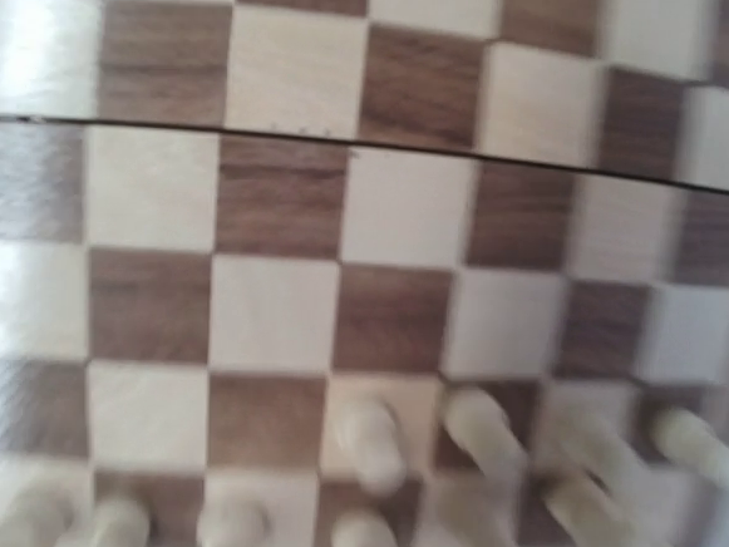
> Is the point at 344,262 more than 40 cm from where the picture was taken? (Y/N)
N
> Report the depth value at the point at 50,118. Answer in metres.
0.135 m
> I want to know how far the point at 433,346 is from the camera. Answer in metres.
0.165 m
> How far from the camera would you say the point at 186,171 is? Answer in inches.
5.6 in
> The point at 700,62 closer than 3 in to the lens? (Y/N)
N
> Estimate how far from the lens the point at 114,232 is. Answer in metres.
0.144 m
